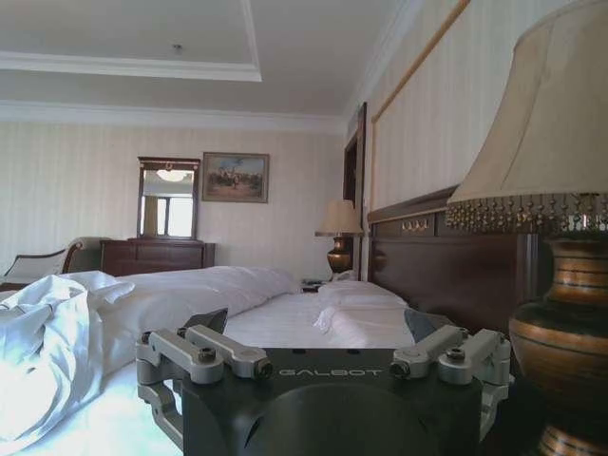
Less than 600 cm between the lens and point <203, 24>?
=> yes
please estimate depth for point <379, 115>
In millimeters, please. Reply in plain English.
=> The distance from the camera to point <379, 115> is 2850 mm.
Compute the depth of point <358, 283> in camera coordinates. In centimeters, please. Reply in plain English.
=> The range from the camera to point <358, 283> is 242.6 cm.
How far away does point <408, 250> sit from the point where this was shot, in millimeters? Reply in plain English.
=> The estimated depth of point <408, 250> from the camera is 1938 mm.
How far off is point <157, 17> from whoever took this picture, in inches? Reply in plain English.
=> From where the picture was taken, point <157, 17> is about 108.5 in away.
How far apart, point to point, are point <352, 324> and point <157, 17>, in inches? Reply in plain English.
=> The direct distance between point <352, 324> and point <157, 17> works out to 107.6 in.
